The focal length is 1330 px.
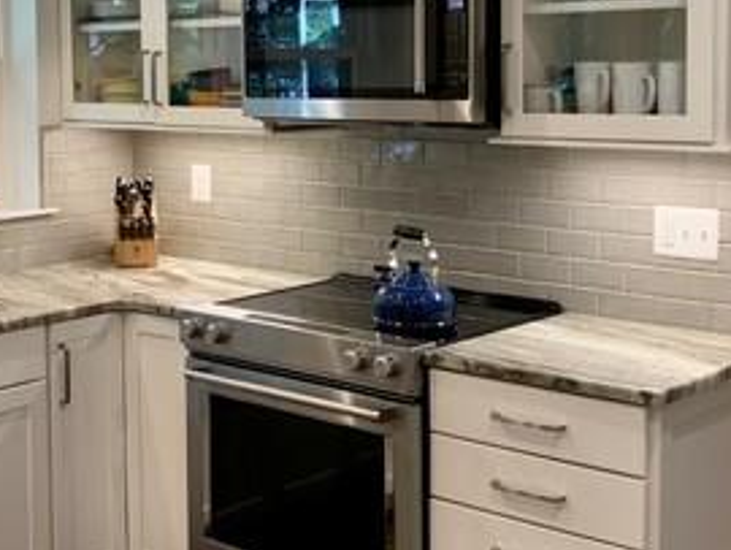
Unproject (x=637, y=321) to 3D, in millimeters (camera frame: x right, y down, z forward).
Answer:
(654, 106, 3362)

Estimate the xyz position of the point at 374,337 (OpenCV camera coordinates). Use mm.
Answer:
(18, 141, 3094)

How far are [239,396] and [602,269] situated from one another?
3.14 feet

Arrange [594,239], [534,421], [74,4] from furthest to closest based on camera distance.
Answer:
[74,4] → [594,239] → [534,421]

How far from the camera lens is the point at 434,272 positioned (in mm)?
3310

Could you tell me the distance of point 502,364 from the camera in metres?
2.89

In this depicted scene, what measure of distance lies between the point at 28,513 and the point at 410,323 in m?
1.18

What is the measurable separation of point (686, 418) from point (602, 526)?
284 millimetres

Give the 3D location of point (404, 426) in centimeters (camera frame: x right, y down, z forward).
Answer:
(8, 33, 301)

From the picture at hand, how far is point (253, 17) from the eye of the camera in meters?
3.48

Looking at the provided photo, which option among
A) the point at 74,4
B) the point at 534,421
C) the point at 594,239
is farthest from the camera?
the point at 74,4

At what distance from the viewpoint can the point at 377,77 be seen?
3.26 meters

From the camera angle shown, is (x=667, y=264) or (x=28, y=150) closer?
(x=667, y=264)

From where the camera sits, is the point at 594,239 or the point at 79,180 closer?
the point at 594,239

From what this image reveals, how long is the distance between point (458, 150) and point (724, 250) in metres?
0.77

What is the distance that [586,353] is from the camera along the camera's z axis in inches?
119

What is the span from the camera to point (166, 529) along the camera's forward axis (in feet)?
12.1

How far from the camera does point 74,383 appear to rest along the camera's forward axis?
356 cm

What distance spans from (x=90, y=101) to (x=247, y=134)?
22.3 inches

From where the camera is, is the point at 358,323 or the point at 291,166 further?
the point at 291,166

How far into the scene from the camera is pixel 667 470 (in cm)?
280

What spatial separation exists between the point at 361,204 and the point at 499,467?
1137mm

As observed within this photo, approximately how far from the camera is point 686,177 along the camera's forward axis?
3.26 metres
